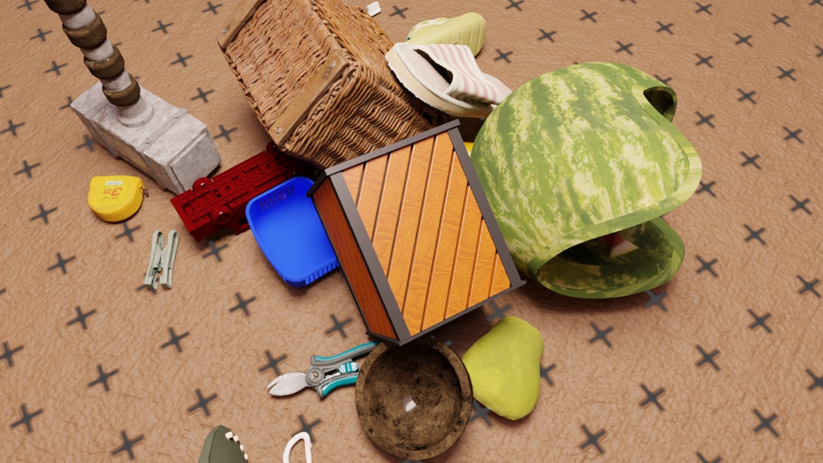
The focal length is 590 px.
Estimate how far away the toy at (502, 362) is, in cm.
63.1
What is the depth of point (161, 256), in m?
0.701
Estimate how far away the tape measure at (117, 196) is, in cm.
74.9
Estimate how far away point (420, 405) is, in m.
0.579
